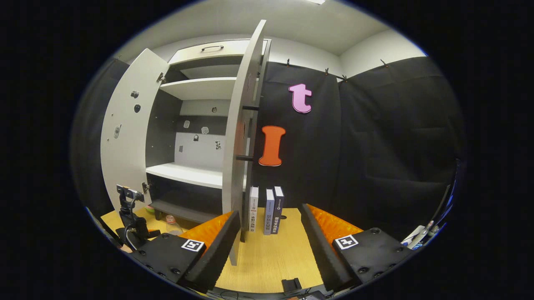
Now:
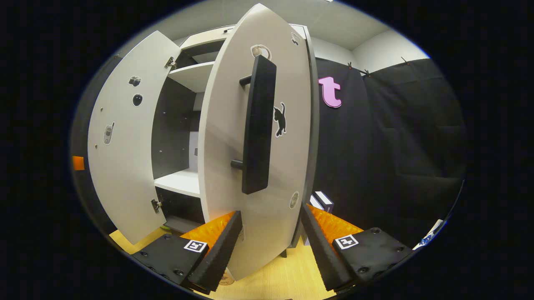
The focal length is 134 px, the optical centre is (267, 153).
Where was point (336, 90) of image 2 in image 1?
[307, 96]
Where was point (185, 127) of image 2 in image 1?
[172, 129]
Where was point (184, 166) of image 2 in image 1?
[170, 159]
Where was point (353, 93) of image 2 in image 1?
[325, 99]
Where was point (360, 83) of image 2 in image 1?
[334, 89]
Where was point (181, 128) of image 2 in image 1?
[169, 129]
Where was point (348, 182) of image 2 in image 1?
[315, 182]
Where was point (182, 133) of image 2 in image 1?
[169, 133]
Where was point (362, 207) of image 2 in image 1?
[332, 207]
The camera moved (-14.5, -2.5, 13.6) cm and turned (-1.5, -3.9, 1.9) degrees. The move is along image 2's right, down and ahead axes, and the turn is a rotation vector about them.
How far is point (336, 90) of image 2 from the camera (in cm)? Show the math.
In image 1: (307, 96)
Lens distortion: too large to triangulate
Estimated depth ≈ 80.6 cm
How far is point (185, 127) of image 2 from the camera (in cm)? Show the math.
In image 1: (172, 129)
Lens distortion: too large to triangulate
Estimated depth ≈ 57.2 cm
